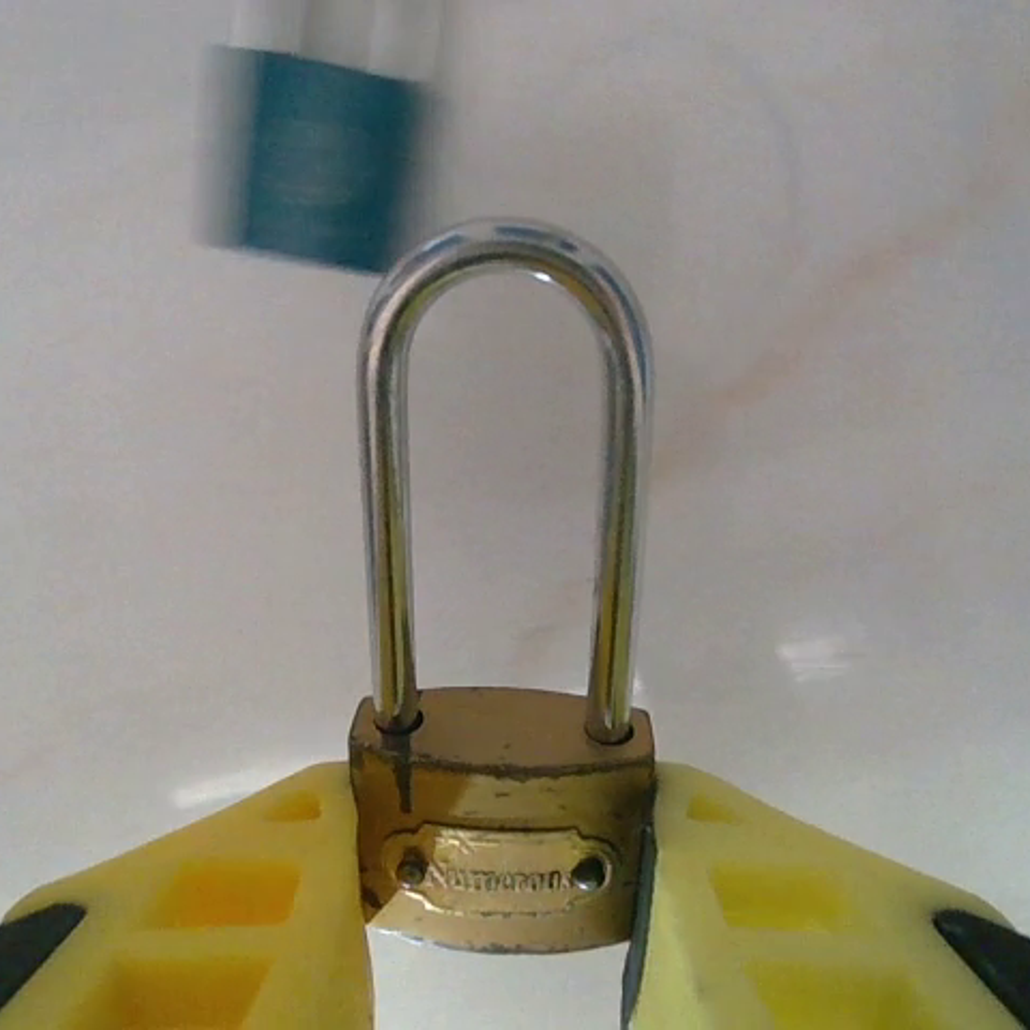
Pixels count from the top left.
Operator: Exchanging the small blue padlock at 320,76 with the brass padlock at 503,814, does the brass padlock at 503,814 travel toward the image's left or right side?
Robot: left
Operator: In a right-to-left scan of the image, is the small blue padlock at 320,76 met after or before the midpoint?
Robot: after
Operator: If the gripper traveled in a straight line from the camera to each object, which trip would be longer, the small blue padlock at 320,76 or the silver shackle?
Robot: the small blue padlock
